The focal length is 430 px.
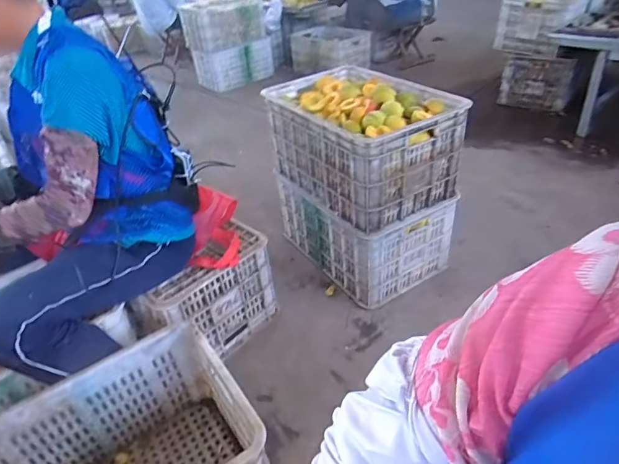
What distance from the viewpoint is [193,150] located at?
213.7 centimetres

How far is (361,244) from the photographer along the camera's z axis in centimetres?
114.1

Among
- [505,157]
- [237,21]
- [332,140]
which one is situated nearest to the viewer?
[332,140]

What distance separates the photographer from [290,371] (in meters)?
1.122

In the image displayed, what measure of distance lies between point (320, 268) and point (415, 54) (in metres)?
1.777

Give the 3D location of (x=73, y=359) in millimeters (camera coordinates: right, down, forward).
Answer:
(-471, 255, 847)

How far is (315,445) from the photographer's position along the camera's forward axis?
0.962m

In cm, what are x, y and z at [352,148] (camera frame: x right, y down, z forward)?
(9.7, -18.9, 98.5)

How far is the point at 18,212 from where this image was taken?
767mm

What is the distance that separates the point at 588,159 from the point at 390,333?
1.086 metres

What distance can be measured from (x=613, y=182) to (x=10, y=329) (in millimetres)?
1819

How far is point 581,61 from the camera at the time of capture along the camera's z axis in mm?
1730

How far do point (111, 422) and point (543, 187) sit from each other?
1512mm

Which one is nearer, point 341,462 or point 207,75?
point 341,462

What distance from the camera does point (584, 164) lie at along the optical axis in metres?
1.635

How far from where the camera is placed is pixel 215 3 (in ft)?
7.375

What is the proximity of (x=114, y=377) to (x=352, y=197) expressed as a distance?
65.4cm

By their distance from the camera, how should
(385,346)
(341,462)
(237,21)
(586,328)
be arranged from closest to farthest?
(586,328) < (341,462) < (385,346) < (237,21)

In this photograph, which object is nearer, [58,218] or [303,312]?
[58,218]

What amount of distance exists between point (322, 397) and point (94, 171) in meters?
0.731

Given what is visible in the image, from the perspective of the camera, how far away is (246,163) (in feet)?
6.699

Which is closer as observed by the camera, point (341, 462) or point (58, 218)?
point (341, 462)

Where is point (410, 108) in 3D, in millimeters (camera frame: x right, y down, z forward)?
(251, -309, 1091)
